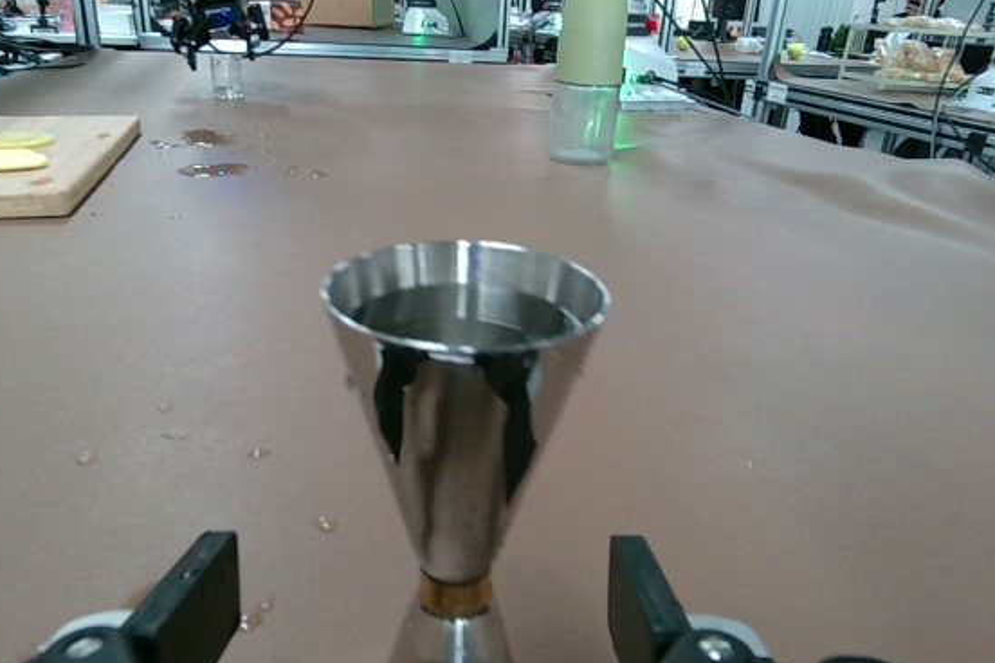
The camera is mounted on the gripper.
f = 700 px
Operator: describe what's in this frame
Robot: A metal double-cone jigger with liquid in it stands between two black gripper fingers on a brown-covered table, with water drops, a cutting board with yellow slices, a bottle with a green upper part and another robot gripper over a small glass further back.
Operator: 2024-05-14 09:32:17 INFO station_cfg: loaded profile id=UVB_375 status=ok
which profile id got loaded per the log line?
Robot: UVB_375
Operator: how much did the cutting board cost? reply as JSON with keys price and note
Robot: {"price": null, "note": "can't tell the price from a photo"}
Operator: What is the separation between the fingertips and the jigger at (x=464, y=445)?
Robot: 6.9 cm
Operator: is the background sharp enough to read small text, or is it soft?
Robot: Soft, no readable small text
